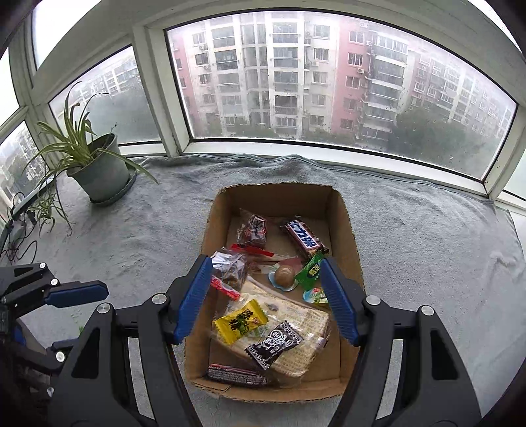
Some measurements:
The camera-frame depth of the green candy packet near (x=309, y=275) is 0.24 meters.
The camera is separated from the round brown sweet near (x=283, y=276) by 0.24 meters.
